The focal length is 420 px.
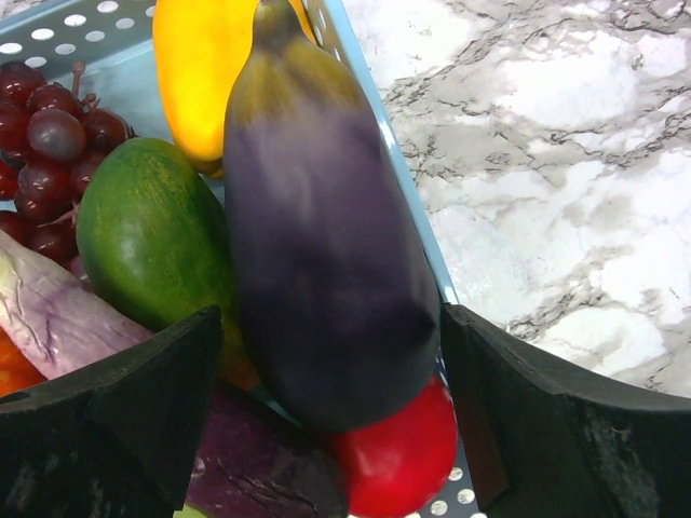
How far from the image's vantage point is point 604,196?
9.83 inches

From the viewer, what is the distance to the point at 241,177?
4.80 inches

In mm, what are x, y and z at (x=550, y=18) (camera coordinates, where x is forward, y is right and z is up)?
(230, 111, 134)

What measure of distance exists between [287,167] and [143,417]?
7.0 cm

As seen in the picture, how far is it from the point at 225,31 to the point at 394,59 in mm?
105

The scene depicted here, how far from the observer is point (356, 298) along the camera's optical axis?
0.13 meters

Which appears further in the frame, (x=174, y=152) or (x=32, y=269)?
(x=174, y=152)

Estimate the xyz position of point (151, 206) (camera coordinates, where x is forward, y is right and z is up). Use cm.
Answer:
(14.2, -6.6, 1.9)

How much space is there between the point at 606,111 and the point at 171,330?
256 mm

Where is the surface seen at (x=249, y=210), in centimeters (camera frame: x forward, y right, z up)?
(12.4, -2.9, 1.5)

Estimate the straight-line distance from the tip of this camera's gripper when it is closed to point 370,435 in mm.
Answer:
67

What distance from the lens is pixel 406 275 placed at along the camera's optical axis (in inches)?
5.29

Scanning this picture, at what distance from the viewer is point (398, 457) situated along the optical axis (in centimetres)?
18.5

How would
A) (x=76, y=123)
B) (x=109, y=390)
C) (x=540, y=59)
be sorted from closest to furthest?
(x=109, y=390), (x=76, y=123), (x=540, y=59)

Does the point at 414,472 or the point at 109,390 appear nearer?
the point at 109,390

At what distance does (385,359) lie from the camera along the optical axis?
139 mm

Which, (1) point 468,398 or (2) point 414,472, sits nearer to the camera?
(1) point 468,398

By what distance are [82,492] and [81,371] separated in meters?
0.03

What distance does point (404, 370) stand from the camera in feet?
0.48

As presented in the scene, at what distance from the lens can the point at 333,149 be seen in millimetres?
115

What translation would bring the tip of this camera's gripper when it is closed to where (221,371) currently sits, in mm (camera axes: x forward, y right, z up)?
(15, -44, -23)

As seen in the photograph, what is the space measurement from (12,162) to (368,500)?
0.719 feet

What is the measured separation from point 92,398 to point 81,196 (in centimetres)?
13.6

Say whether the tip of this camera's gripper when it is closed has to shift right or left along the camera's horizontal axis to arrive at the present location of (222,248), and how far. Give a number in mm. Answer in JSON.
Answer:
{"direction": "left", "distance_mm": 41}

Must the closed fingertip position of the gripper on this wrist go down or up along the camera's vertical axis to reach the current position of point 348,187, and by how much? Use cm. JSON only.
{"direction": "up", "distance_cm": 4.0}

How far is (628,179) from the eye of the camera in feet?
0.82

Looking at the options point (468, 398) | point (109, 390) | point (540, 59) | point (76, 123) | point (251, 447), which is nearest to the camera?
point (109, 390)
